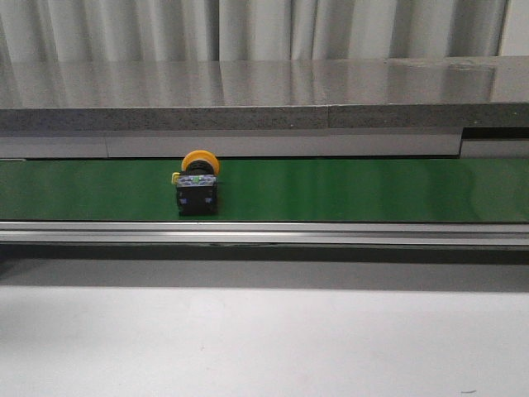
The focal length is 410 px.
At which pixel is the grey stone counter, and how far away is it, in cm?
(297, 108), 64.3 cm
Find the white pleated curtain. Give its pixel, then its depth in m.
(31, 31), 1.272 m
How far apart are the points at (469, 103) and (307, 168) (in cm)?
33.8
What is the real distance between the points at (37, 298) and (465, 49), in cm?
132.6
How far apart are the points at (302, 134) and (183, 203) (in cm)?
36.1
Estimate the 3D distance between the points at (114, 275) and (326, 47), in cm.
102.5
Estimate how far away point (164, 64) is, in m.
1.25
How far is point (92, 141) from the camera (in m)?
0.70
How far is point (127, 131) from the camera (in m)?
0.68
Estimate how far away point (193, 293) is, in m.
0.37
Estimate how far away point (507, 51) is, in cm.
117.5
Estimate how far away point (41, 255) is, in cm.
43.4
